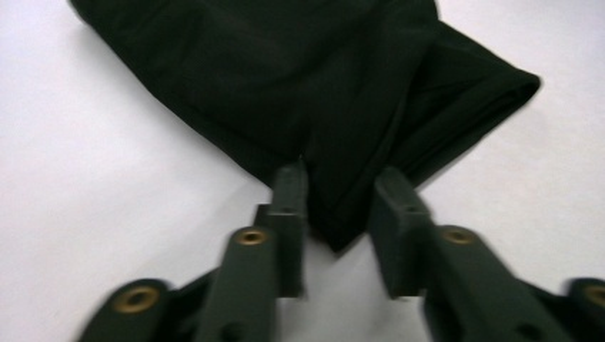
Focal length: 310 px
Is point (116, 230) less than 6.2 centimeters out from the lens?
no

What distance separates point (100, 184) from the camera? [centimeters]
about 11.9 centimeters

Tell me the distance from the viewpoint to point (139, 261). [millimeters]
about 104 millimeters

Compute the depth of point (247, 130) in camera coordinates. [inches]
about 4.1 inches

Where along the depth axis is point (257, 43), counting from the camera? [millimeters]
about 118 millimeters

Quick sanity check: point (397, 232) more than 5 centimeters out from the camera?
yes

